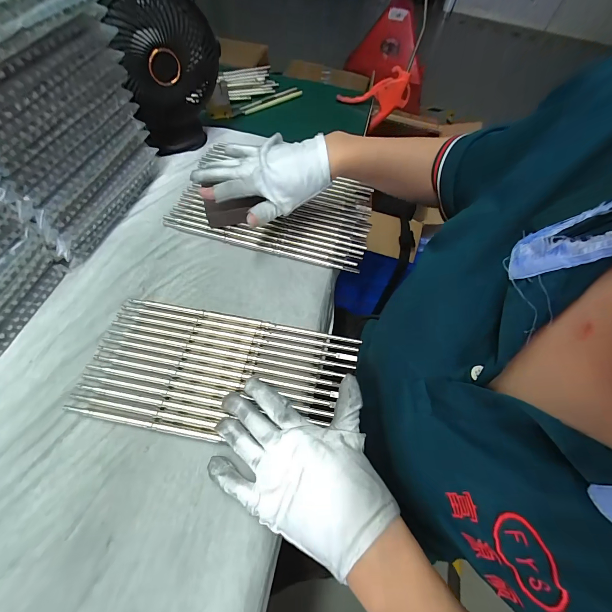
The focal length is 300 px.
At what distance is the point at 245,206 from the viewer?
370 millimetres

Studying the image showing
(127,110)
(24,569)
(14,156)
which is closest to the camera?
(24,569)

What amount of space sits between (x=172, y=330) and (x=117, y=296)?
0.274 ft

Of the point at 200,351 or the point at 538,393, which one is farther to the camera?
the point at 200,351

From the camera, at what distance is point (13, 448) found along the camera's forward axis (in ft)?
0.874

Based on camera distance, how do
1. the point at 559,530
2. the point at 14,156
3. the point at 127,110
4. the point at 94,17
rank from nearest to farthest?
the point at 559,530 → the point at 14,156 → the point at 94,17 → the point at 127,110

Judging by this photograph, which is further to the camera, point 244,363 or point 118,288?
point 118,288

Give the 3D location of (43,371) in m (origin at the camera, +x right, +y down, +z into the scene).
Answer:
(-0.265, 0.066, 0.303)

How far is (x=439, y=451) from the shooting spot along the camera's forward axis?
0.703 feet

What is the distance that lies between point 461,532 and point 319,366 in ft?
0.552

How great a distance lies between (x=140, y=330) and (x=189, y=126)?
1.107 ft

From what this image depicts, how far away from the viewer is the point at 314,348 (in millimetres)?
320

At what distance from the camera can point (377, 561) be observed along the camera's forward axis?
0.612 feet

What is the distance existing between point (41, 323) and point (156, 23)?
0.365 meters

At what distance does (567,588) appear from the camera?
15.5 centimetres

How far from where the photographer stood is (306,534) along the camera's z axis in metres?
0.214

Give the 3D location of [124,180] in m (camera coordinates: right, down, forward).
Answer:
(-0.231, -0.160, 0.384)

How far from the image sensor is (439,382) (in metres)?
0.220

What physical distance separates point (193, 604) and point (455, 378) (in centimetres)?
25.5

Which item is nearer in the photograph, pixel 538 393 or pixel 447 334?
pixel 538 393

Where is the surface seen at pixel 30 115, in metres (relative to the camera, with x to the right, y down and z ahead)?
(-0.242, -0.168, 0.265)

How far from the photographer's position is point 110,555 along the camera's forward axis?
23.5 cm

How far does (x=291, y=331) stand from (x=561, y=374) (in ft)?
0.743
